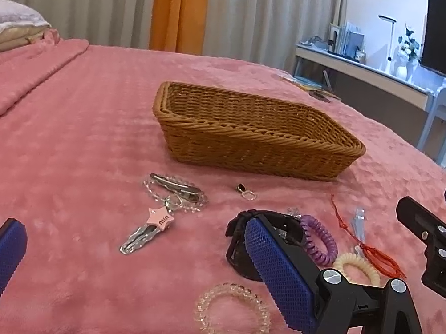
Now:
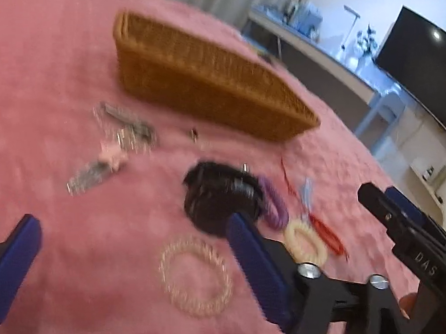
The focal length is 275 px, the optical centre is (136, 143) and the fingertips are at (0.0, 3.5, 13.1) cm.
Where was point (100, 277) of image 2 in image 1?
[144, 319]
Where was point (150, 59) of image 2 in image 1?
[188, 127]
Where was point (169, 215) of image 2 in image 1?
[213, 265]
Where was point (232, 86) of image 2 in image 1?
[269, 136]
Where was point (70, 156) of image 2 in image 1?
[124, 222]
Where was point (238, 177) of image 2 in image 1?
[279, 222]
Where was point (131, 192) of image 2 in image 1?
[178, 249]
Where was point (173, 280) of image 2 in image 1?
[211, 321]
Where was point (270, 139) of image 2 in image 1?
[320, 177]
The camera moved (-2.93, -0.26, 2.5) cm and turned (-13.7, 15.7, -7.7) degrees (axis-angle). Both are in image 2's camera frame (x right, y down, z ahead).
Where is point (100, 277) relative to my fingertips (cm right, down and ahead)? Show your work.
Match in image 1: (144, 319)
Lens distortion: significant, but it mostly cancels in the depth
With the camera's turn undone = (144, 319) rotated by (13.7, -15.7, 7.7) degrees = (52, 237)
Shift in x = 52 - 100 = -48 px
Pixels from centre = 52 - 136 = -84 px
Depth = (focal length * move right - pixels from centre * move ahead) / shift = (275 * (-2.93) - (-84) * 2.5) / (-48) = (-805.75 - (-210)) / (-48) = -595.75 / (-48) = 12.4 cm
Right of the camera ≈ -1.8 cm
Down from the camera ≈ 6.6 cm
Offset = (right, down, depth) - fingertips = (-1.8, 6.6, 12.4) - (0.0, 3.5, 13.1) = (-1.8, 3.1, -0.7) cm
Between the fingers? no
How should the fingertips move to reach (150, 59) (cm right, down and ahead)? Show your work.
Match in image 1: (188, 127)
Lens distortion: small
With the camera's turn undone = (188, 127) rotated by (13.7, -15.7, 7.7) degrees = (119, 62)
Shift in x = 119 - 150 = -31 px
Pixels from centre = 119 - 136 = -17 px
Depth = (focal length * move right - pixels from centre * move ahead) / shift = (275 * (-2.93) - (-17) * 2.5) / (-31) = (-805.75 - (-42.5)) / (-31) = -763.25 / (-31) = 24.6 cm
Right of the camera ≈ 1.3 cm
Down from the camera ≈ -7.8 cm
Offset = (right, down, depth) - fingertips = (1.3, -7.8, 24.6) - (0.0, 3.5, 13.1) = (1.3, -11.3, 11.5) cm
Between the fingers? no
